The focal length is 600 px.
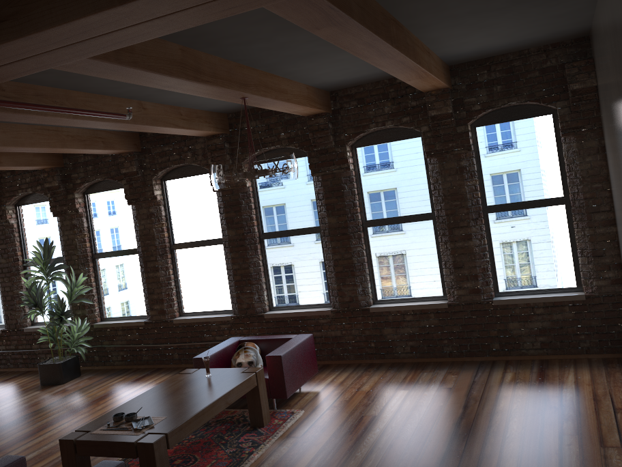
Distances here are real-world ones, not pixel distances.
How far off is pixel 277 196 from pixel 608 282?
4043mm

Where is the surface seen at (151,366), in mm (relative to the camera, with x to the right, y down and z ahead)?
(-2332, 1928, 8882)

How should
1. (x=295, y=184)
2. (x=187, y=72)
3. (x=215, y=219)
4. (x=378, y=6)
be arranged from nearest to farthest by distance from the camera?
(x=378, y=6)
(x=187, y=72)
(x=295, y=184)
(x=215, y=219)

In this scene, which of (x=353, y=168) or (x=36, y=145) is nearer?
(x=36, y=145)

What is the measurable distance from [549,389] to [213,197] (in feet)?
15.9

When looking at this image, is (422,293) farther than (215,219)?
No

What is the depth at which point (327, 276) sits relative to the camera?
7876 millimetres

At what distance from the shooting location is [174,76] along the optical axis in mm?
4329

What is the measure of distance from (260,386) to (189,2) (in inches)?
159

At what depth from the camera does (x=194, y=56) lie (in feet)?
15.1

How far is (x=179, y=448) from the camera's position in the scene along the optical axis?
5.64 metres

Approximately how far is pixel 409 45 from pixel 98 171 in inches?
221

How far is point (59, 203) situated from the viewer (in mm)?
9209

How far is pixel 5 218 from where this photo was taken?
31.7ft

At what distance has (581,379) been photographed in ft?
19.8

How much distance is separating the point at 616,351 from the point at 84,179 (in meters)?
7.36

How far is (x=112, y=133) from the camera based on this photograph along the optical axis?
8009 mm

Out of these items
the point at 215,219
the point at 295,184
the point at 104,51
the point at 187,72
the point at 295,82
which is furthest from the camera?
the point at 215,219

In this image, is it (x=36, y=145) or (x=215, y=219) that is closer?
(x=36, y=145)

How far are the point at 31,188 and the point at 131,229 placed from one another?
1.87m

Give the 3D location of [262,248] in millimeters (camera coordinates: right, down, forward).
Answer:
(-661, 205, 8182)

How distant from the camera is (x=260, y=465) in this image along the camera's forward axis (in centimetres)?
508

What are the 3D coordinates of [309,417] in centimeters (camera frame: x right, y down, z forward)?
(-1, 179, 602)
